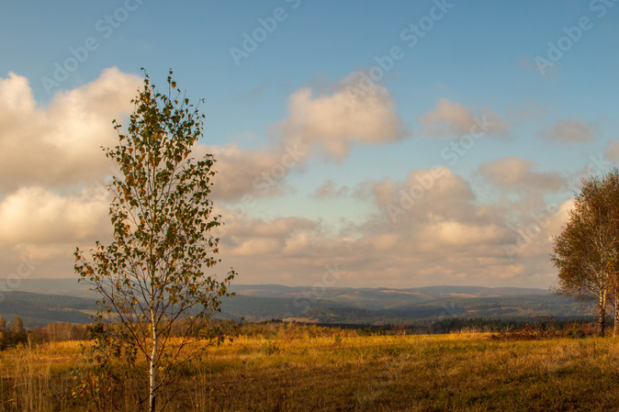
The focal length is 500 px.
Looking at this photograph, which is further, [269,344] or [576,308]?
[576,308]

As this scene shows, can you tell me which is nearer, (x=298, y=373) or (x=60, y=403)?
(x=60, y=403)

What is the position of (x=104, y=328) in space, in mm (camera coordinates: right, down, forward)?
(-3295, 1970, 8326)

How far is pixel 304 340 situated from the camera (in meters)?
40.5

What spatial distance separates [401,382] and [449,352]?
8327 millimetres

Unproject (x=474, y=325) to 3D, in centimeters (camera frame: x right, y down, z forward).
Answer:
(2600, 1881, 7803)

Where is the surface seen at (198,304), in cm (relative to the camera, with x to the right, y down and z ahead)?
(-172, 154, 800)

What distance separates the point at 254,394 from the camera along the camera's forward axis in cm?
1418

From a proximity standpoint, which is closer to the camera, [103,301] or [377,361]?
[103,301]

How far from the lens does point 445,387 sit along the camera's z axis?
13211 mm

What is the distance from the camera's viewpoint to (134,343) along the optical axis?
8.10m

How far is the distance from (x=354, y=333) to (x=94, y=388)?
151 ft

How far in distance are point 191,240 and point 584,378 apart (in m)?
11.1

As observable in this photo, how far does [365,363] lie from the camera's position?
1974 cm

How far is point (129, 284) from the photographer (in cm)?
791

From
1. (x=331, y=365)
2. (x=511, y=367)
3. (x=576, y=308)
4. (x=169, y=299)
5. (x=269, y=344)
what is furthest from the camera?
(x=576, y=308)

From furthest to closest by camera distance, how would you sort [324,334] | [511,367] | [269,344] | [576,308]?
1. [324,334]
2. [576,308]
3. [269,344]
4. [511,367]

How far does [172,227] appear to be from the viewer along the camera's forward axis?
7.79m

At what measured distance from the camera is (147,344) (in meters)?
8.29

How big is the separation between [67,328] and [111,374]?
6145cm

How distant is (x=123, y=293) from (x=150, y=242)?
0.92 m

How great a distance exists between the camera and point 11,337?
170 ft

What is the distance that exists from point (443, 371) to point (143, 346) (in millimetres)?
10854
